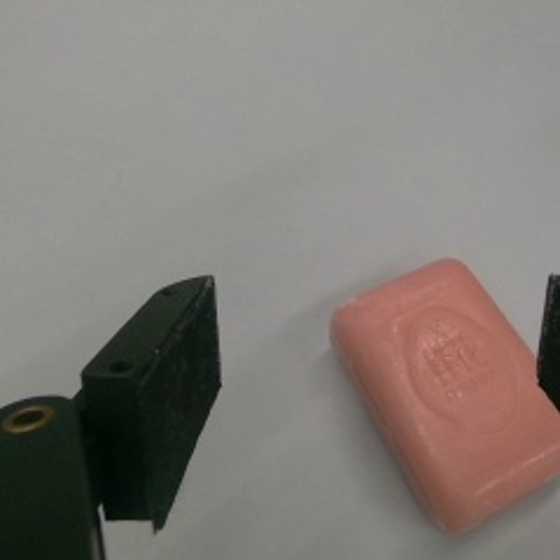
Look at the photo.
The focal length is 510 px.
What gripper opening do I need for the pink soap bar? (in mm) Digits only. Answer: 53
Work out how long the pink soap bar is. (in mm) Digits only. Answer: 74
What's the range from the camera to the pink soap bar? (in mm) Digits only. Answer: 158
